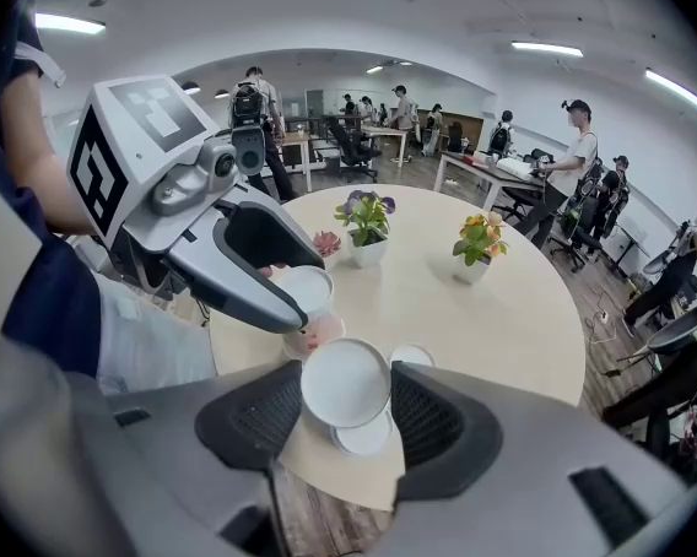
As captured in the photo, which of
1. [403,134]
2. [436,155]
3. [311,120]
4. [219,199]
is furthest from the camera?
[436,155]

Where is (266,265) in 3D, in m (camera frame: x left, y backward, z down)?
(0.084, -0.181, -0.013)

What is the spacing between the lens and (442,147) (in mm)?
4145

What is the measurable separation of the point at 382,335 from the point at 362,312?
0.056 metres

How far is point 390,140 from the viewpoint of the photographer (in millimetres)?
3662

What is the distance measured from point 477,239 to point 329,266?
31.1 centimetres

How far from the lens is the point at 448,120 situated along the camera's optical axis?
3645 millimetres

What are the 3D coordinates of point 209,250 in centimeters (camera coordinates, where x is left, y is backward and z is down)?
(8.2, -9.3, -1.6)

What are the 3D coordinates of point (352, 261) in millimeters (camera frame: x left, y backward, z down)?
(-10, -424, -38)

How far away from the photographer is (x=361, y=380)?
110mm

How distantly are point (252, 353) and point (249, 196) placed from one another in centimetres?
24.4

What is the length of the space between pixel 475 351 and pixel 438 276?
180 mm

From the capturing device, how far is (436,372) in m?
0.089

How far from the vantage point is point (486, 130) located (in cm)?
334.7

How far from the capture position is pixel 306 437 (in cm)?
19.5

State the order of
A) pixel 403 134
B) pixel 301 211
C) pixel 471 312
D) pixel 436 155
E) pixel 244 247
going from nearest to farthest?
pixel 244 247, pixel 471 312, pixel 301 211, pixel 403 134, pixel 436 155

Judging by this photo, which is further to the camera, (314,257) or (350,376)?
(314,257)

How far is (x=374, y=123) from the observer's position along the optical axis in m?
3.433

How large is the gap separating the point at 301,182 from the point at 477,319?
322.1 centimetres

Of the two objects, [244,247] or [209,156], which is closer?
[209,156]

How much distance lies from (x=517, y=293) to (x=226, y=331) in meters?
0.634

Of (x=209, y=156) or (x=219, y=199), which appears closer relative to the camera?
(x=209, y=156)

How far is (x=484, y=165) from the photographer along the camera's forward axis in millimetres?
1314
